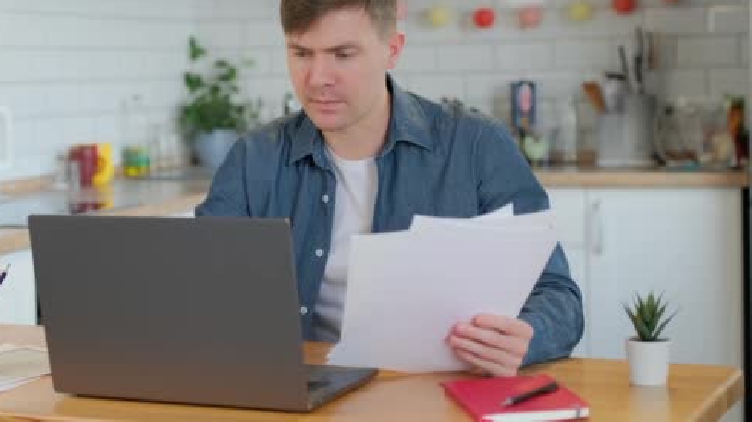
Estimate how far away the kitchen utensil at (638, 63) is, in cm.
504.7
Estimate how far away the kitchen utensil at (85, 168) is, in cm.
473.8
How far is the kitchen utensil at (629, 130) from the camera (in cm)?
503.1
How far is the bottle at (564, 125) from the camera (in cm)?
515.6
